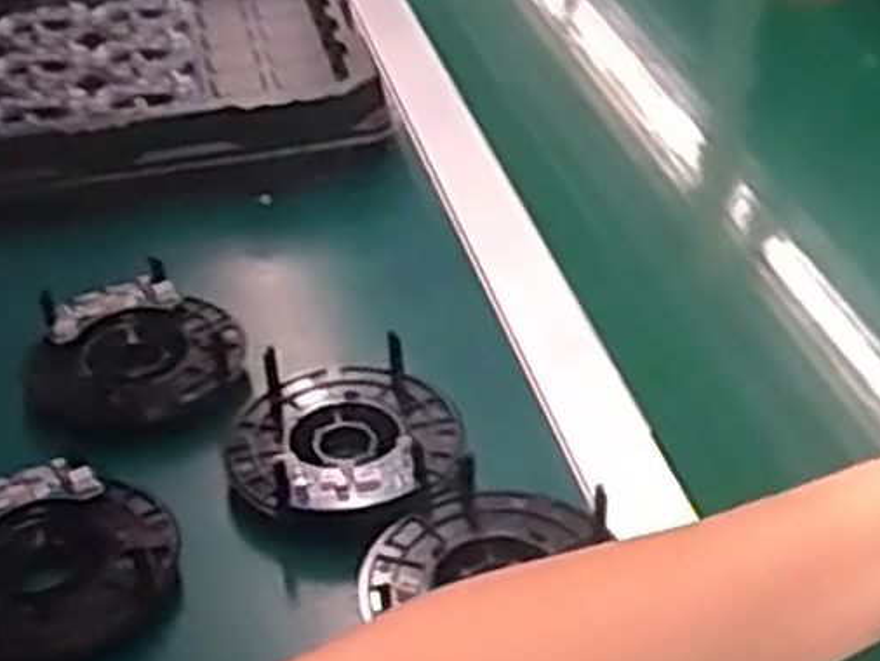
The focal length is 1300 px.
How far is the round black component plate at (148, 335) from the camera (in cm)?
60.9
